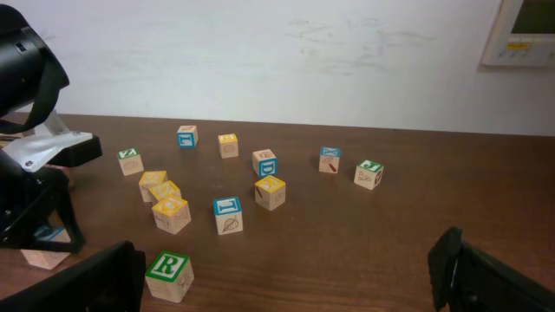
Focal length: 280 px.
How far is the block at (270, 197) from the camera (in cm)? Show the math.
True size ~ 4.5 cm
Edges: (270, 176), (270, 210)
Size in pixels = 210 - 176 = 34 px
Depth = focal length * true size / size in pixels = 280 * 4.5 / 34 = 37.1 cm
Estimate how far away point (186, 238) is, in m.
0.327
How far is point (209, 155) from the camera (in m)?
0.498
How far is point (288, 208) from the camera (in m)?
0.374
